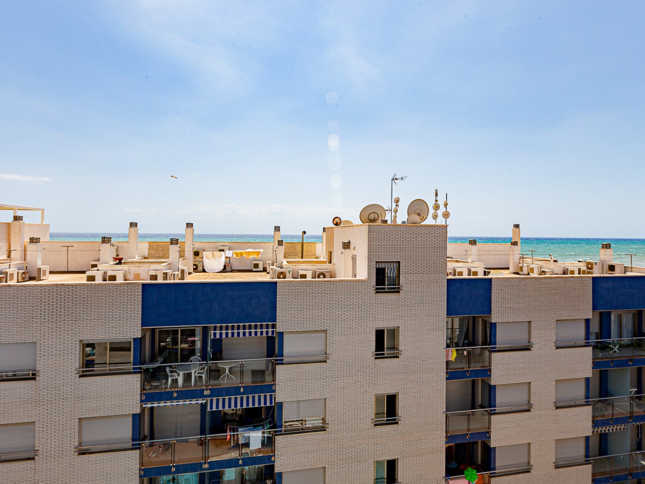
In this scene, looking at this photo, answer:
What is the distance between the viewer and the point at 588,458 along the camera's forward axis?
17063mm

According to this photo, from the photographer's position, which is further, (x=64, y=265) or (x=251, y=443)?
(x=64, y=265)

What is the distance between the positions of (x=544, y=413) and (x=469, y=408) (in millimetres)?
3209

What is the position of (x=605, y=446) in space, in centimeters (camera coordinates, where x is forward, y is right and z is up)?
(1854, 1448, -1045)

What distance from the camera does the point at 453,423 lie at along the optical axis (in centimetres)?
1661

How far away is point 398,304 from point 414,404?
4270 mm

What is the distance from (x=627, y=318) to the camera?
18.3 m

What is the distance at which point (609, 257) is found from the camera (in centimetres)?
2051

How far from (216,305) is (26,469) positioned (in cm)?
838

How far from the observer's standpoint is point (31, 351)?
13.8 meters

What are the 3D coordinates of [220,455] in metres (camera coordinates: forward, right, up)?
(14.98, -3.99, -8.44)

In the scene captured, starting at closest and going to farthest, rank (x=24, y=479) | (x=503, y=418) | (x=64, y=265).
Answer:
(x=24, y=479) < (x=503, y=418) < (x=64, y=265)

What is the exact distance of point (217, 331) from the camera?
14.7m

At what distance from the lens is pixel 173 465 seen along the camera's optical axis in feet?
47.4

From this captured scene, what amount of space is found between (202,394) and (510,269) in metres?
18.1

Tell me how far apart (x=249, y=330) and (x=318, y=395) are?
151 inches

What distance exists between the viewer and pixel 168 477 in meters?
16.2

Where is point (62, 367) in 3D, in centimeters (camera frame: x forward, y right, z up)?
(1372, -929, -451)

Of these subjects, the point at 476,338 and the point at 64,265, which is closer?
the point at 476,338

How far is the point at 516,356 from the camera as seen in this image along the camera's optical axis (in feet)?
53.7

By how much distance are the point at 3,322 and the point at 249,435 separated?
975 centimetres

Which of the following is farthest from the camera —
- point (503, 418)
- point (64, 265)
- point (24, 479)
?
point (64, 265)
